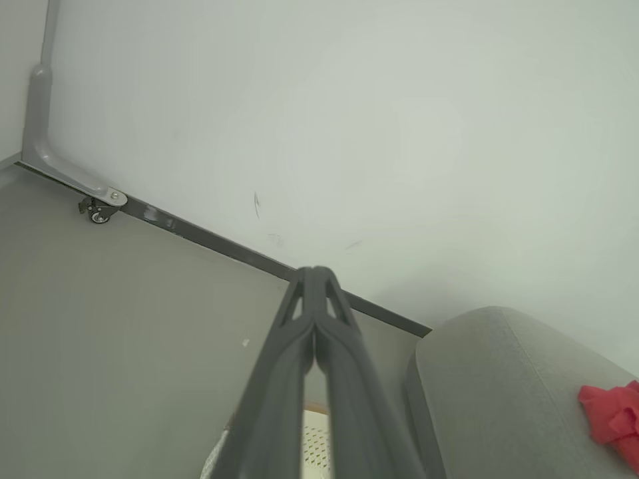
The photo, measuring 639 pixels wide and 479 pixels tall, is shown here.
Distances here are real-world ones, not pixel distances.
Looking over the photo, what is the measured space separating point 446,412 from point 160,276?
0.605m

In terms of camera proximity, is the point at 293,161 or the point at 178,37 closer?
the point at 178,37

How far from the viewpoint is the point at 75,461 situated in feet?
1.278

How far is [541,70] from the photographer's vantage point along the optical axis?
548mm

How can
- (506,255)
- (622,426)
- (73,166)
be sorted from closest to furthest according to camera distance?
(622,426) < (73,166) < (506,255)

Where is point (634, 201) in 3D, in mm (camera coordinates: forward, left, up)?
(702, -711, 84)

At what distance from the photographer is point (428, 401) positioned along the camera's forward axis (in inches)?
25.70

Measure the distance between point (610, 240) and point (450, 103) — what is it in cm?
56.7

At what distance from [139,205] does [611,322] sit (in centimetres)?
135.2

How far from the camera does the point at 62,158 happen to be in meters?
0.606

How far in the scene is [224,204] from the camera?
0.711 meters

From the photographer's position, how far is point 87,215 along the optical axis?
2.126 ft

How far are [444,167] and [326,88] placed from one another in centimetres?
28.7

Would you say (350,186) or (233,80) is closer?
(233,80)

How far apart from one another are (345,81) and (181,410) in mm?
604

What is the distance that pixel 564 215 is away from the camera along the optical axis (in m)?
0.729

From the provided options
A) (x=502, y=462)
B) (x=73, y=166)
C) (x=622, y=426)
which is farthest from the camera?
(x=73, y=166)

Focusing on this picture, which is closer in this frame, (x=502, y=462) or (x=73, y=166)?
(x=502, y=462)

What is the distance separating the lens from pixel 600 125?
60.3 cm

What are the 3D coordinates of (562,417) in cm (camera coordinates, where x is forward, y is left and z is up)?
(46.8, -35.6, -26.2)

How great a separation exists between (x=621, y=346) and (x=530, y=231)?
2.257 ft

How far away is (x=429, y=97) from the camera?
1.903 feet

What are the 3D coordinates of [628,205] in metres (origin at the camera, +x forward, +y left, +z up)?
(0.709, -0.704, 0.077)
